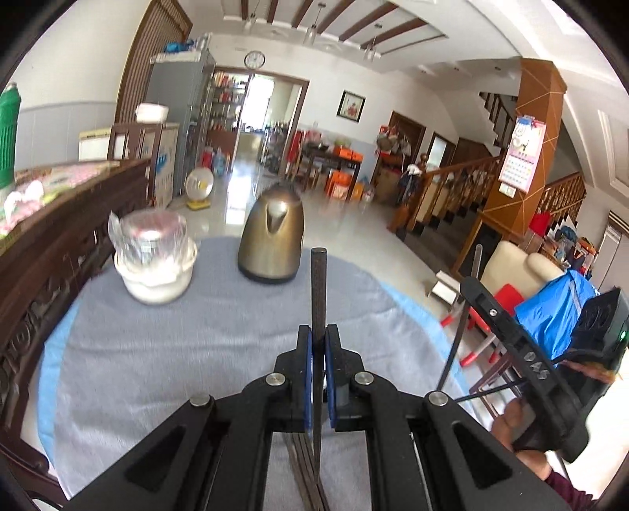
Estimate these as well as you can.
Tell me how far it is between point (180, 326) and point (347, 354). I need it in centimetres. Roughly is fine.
38 cm.
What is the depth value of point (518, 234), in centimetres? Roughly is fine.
143 cm.
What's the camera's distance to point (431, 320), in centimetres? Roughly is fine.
54 cm.
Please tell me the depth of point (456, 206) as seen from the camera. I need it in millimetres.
2873 mm.
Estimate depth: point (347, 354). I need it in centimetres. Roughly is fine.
10 cm.
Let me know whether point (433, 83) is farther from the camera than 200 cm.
Yep.
